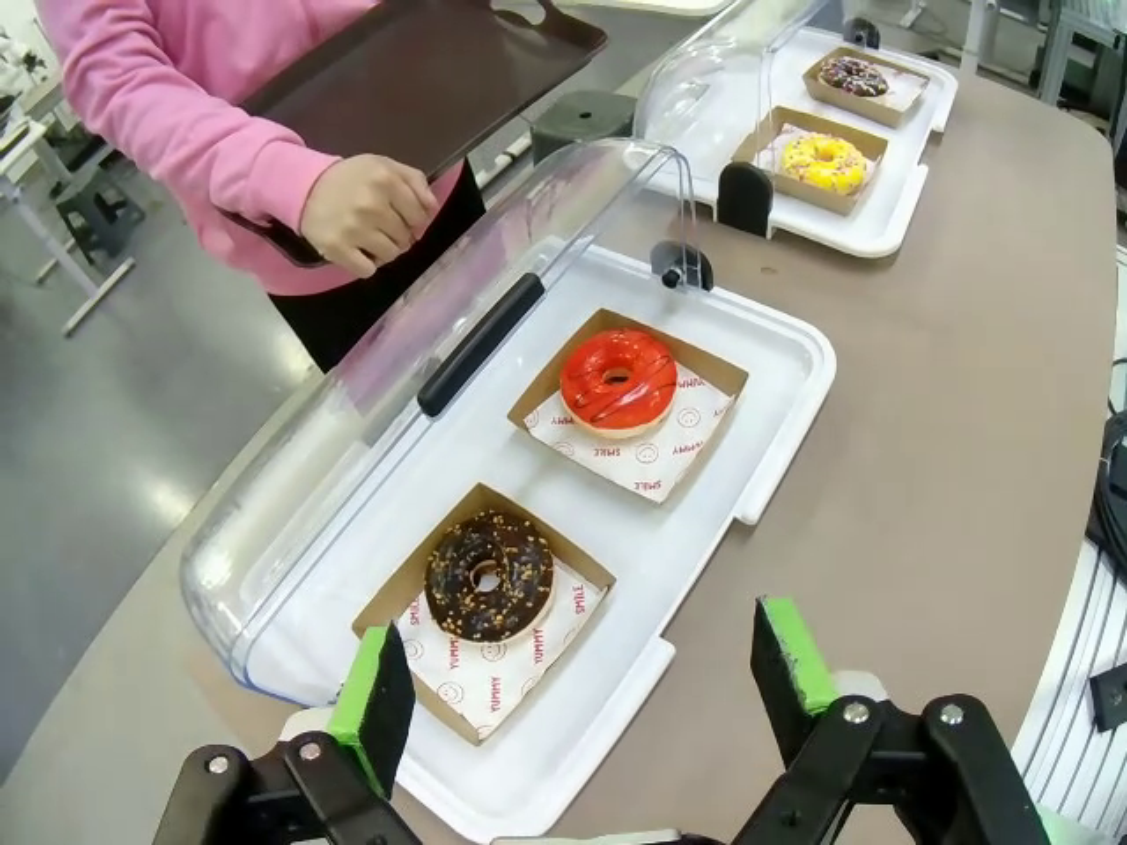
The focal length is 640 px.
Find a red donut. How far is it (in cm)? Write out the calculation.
Location: (620, 377)
Opposite edges: (570, 410), (670, 354)
Size in pixels = √((670 − 570)² + (410 − 354)²) = 115 px
Real size ≈ 8.8 cm
Distance from the camera = focal length × real size / size in pixels = 640 × 8.8 / 115 = 49.0 cm
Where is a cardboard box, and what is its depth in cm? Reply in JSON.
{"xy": [400, 590], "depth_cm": 44.5}
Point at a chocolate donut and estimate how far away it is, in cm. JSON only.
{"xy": [495, 544], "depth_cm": 43.0}
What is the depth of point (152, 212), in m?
2.769
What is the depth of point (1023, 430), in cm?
43.7
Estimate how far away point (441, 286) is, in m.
0.370
